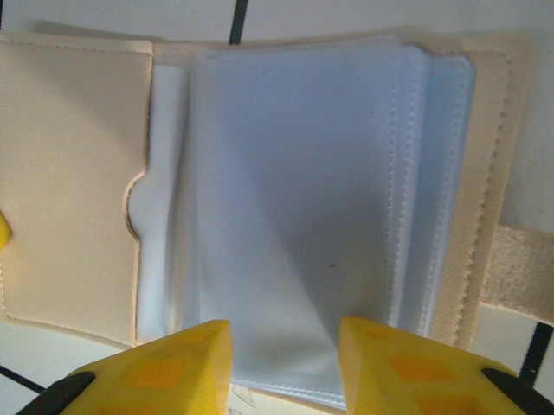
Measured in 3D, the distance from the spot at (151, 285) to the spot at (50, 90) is 8 cm.
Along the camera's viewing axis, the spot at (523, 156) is 8 cm out.
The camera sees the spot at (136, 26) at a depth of 11 cm.
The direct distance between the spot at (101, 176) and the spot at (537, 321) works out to 14 cm.
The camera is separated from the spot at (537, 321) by 9 cm.
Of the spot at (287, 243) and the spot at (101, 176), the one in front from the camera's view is the spot at (287, 243).
